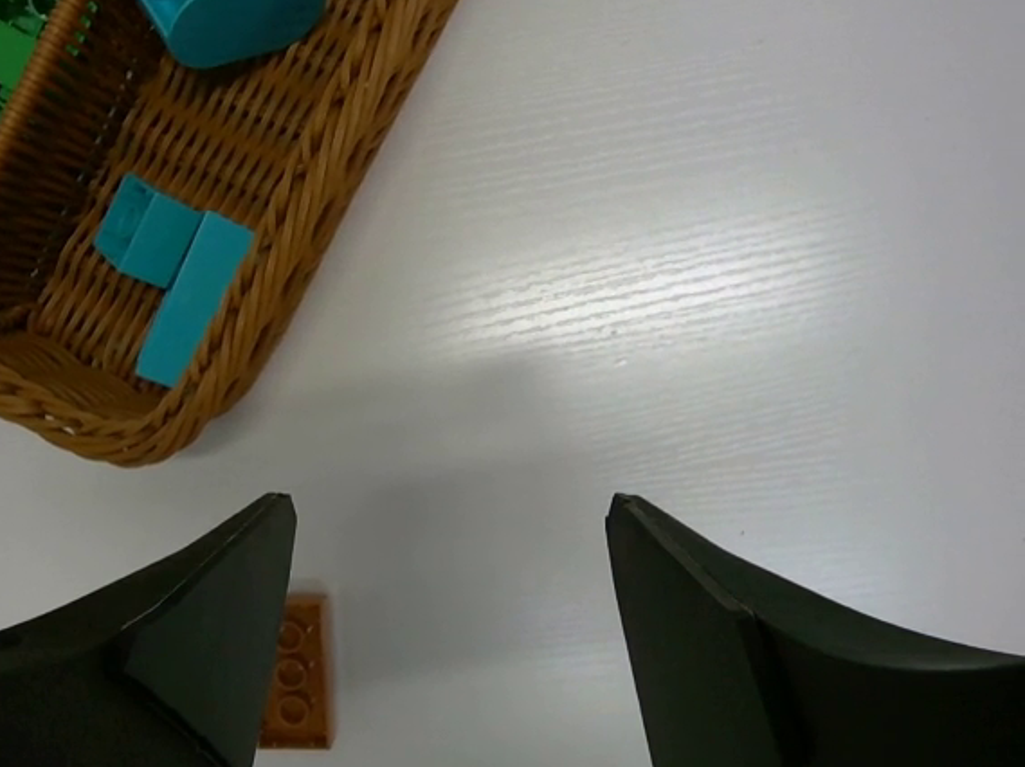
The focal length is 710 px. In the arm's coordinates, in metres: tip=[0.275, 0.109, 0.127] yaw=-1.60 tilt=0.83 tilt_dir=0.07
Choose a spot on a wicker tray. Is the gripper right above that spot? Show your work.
Wicker tray: pixel (13, 317)
Going straight down, the gripper lands at: (489, 449)
Offset right in the image ≈ -0.189 m
Offset up in the image ≈ 0.055 m
Image right, in the arm's axes = (cos(yaw), sin(yaw)) = (cos(-1.60), sin(-1.60)) = (-0.029, -1.000)
Image up, in the arm's axes = (-sin(yaw), cos(yaw)) = (1.000, -0.029)
Move = offset right × image right + offset up × image up = -0.189 × (-0.029, -1.000) + 0.055 × (1.000, -0.029) = (0.060, 0.187) m
Target = tip + move = (0.275, 0.109) + (0.060, 0.187) = (0.335, 0.296) m
Length of the move = √(0.060² + 0.187²) = 0.196 m
Lined up (within 0.02 m)? 0.196 ≥ 0.02, so no
